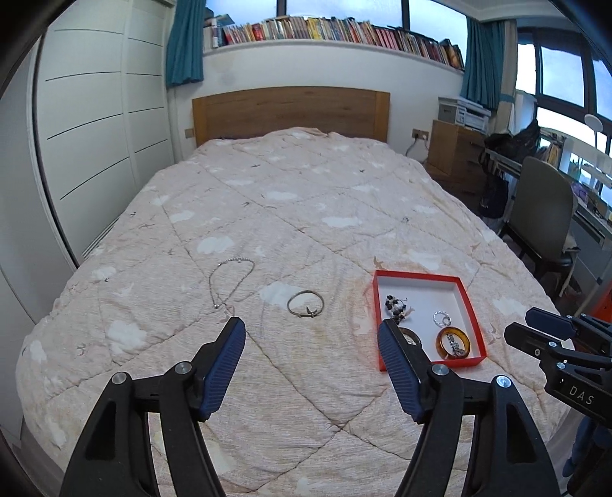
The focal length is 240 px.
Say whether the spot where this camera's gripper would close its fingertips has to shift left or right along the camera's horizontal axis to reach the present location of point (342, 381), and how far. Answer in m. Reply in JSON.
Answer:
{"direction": "right", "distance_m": 0.047}

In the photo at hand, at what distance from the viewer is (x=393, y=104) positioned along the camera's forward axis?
5.027 ft

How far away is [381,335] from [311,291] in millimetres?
359

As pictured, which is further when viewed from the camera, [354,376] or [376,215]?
[376,215]

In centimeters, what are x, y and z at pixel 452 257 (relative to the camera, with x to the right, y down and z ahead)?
(38.4, -1.0, 56.3)

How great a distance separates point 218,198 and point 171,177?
0.47 metres

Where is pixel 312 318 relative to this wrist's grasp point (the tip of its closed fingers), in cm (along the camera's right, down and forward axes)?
(0.2, 6.9, 28.5)

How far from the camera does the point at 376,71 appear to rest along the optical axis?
136.2 cm

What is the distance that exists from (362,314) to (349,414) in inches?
7.39

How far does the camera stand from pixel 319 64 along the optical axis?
4.388 feet

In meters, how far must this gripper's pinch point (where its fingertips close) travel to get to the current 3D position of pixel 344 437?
0.25

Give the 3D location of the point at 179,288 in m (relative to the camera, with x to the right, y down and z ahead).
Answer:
(-0.288, 0.059, 0.454)

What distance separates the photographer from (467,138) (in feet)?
4.41

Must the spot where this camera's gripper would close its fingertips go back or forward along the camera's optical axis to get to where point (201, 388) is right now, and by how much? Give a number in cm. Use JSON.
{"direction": "back", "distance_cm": 6.4}

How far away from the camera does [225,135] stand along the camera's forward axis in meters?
1.60

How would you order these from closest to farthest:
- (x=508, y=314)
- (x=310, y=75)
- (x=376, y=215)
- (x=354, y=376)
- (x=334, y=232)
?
(x=354, y=376) → (x=508, y=314) → (x=334, y=232) → (x=376, y=215) → (x=310, y=75)

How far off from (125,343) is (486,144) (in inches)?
83.18

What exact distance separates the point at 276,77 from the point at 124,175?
4.234ft

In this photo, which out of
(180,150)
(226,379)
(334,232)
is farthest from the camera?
(180,150)

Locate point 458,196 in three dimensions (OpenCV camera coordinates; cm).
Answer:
(122.6, -53.5, 163.7)

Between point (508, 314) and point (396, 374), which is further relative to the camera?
point (508, 314)

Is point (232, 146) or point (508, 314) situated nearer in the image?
point (508, 314)

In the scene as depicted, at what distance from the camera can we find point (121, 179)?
100.9 cm

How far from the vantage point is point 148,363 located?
31.6 centimetres

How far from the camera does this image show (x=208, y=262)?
1.748ft

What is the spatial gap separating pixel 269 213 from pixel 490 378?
2.361 feet

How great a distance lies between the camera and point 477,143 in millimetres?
1348
